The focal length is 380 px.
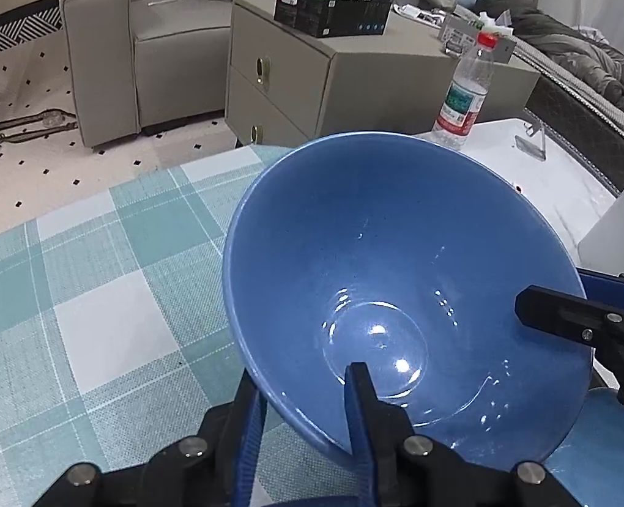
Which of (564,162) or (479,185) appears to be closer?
(479,185)

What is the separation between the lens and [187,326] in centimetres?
24.4

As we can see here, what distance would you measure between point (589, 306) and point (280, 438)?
0.182 m

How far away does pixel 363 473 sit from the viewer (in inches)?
3.06

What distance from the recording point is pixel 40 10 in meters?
1.011

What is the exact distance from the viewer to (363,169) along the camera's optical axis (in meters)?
0.192

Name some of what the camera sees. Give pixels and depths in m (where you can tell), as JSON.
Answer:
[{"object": "lifted blue bowl", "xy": [390, 262], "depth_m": 0.210}, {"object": "tablecloth", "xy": [22, 312], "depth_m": 0.221}, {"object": "plate", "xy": [622, 458]}, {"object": "sofa", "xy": [163, 11], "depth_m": 0.984}, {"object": "glossy blue bowl", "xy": [402, 299], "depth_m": 0.210}]

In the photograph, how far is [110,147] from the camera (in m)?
1.044

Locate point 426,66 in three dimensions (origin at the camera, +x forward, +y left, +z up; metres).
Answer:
(0.615, -0.212, 0.349)

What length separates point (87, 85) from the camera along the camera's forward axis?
2.747 ft

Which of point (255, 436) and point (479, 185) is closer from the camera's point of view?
point (255, 436)

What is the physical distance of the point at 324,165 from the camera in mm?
179

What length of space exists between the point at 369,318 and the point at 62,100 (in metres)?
1.595

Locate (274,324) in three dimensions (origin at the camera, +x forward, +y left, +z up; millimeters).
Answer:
(153, 15, -29)

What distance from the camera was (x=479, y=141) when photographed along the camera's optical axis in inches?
27.31

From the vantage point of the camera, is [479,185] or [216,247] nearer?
[479,185]

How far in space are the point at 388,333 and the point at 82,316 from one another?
0.209m

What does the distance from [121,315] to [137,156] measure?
3.111 feet
